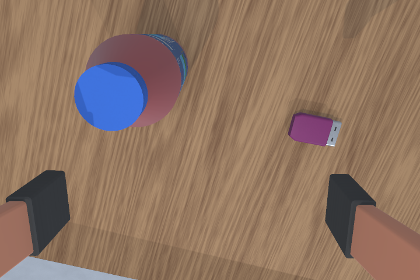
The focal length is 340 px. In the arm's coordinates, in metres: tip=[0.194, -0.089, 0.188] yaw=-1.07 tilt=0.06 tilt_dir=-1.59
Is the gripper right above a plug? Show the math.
Plug: pixel (314, 129)
Spot straight below the gripper: (201, 105)
Error right in the picture ~ 0.109 m
Error up in the picture ~ -0.021 m
Picture right, in the arm's axes = (cos(yaw), sin(yaw)) = (cos(-1.07), sin(-1.07)) = (0.480, -0.877)
Picture up, in the arm's axes = (-sin(yaw), cos(yaw)) = (0.877, 0.480)
Move = error right * picture right + error up * picture up = 0.109 * (0.480, -0.877) + (-0.021) * (0.877, 0.480) = (0.034, -0.106) m
Target = tip + move = (0.194, -0.089) + (0.034, -0.106) = (0.228, -0.195) m
Length of the move = sqrt(0.034**2 + (-0.106)**2) = 0.111 m
Lined up (within 0.02 m)? 0.111 >= 0.02, so no
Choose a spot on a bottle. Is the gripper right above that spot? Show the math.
Bottle: pixel (124, 88)
Spot straight below the gripper: (201, 105)
Error right in the picture ~ -0.033 m
Error up in the picture ~ 0.042 m
Picture right, in the arm's axes = (cos(yaw), sin(yaw)) = (cos(-1.07), sin(-1.07)) = (0.480, -0.877)
Picture up, in the arm's axes = (-sin(yaw), cos(yaw)) = (0.877, 0.480)
Move = error right * picture right + error up * picture up = -0.033 * (0.480, -0.877) + 0.042 * (0.877, 0.480) = (0.021, 0.049) m
Target = tip + move = (0.194, -0.089) + (0.021, 0.049) = (0.215, -0.040) m
Length of the move = sqrt(0.021**2 + 0.049**2) = 0.053 m
Lined up (within 0.02 m)? 0.053 >= 0.02, so no
